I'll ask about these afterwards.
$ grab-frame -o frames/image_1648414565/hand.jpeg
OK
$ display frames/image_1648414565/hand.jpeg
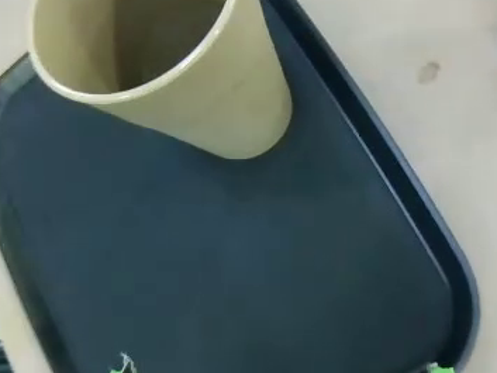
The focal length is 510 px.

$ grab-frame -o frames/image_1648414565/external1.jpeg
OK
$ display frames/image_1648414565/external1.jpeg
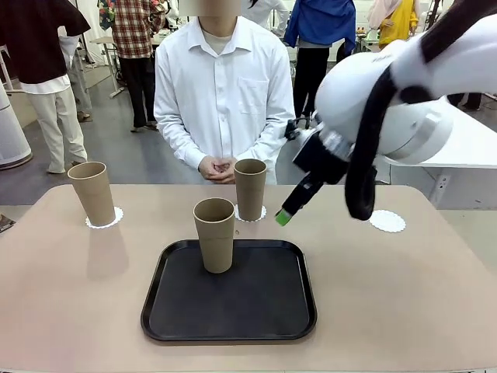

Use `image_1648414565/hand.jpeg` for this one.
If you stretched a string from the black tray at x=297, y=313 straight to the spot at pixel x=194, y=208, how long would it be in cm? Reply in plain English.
About 8.9 cm, straight-line.
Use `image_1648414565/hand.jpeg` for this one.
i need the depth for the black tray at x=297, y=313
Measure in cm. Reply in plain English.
Depth: 28.6 cm.
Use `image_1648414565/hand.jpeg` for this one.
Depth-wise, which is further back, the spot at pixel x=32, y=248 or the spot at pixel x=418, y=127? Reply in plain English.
It's the spot at pixel x=32, y=248.
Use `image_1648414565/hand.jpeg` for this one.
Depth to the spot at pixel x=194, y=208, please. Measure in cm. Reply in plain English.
31.3 cm from the camera.
